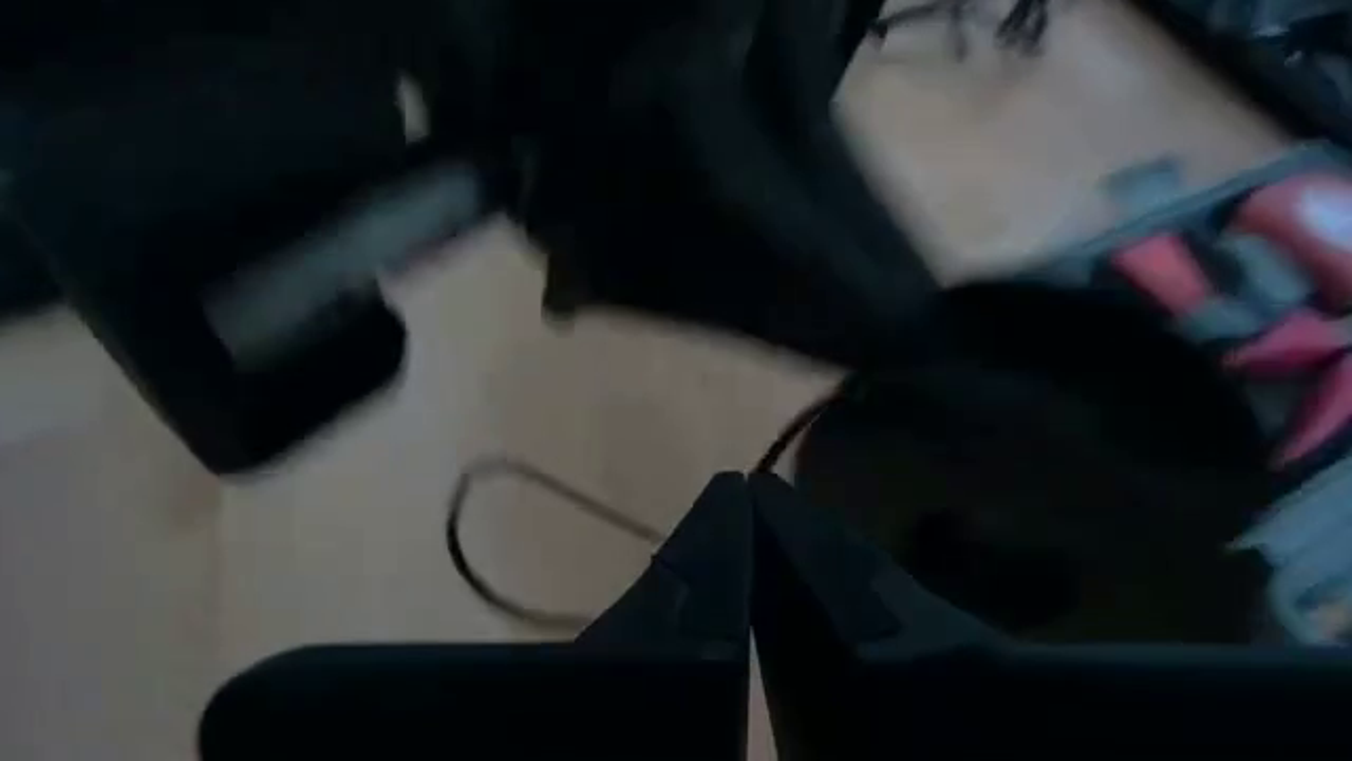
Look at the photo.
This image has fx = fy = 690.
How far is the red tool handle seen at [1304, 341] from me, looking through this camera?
10.0 inches
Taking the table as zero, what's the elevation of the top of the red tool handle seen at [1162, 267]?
0.7 inches
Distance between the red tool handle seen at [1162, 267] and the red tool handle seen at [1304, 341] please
2.1 inches
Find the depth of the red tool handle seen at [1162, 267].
11.0 inches
